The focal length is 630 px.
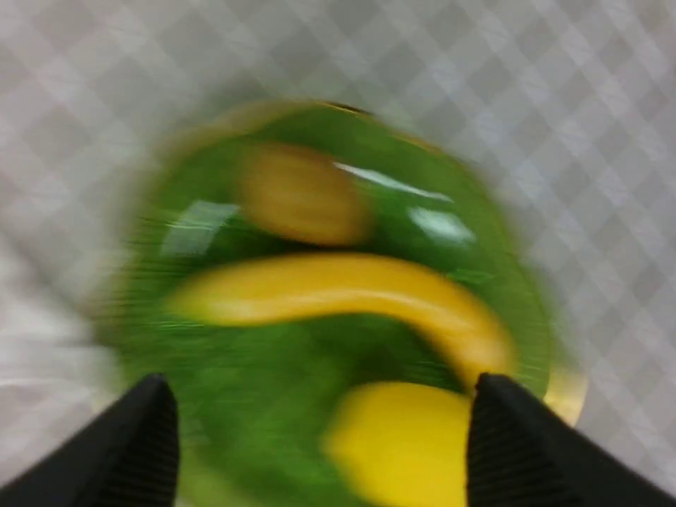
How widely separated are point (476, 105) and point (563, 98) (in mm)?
60

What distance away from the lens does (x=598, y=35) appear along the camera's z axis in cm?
41.6

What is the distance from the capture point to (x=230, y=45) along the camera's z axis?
353mm

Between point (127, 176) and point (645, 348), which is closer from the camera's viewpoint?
point (127, 176)

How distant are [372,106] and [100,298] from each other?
0.18 m

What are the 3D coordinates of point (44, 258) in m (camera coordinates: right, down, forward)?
(-0.150, 0.003, 0.321)

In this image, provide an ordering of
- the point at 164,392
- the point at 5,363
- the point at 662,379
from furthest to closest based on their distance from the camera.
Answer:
the point at 662,379
the point at 5,363
the point at 164,392

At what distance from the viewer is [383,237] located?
0.34 meters

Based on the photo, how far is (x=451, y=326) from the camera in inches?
12.34

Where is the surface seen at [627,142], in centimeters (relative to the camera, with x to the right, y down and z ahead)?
(18.4, -7.1, 41.6)

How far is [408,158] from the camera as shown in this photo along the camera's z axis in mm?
348

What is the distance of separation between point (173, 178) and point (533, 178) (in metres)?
0.22

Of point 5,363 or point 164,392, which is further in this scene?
point 5,363

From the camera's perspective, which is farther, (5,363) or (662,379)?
(662,379)

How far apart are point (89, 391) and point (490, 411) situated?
0.830 feet

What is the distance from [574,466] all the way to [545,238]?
32.8 cm

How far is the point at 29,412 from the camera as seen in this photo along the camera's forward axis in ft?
0.98

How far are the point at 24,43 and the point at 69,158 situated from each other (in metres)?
0.06

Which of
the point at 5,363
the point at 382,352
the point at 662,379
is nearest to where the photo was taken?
the point at 5,363

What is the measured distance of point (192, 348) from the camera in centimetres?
31.5

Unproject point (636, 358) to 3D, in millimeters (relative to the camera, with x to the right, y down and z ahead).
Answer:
(185, 65, 404)

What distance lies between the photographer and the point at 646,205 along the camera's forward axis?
0.41m

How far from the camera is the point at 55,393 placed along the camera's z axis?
30.2cm
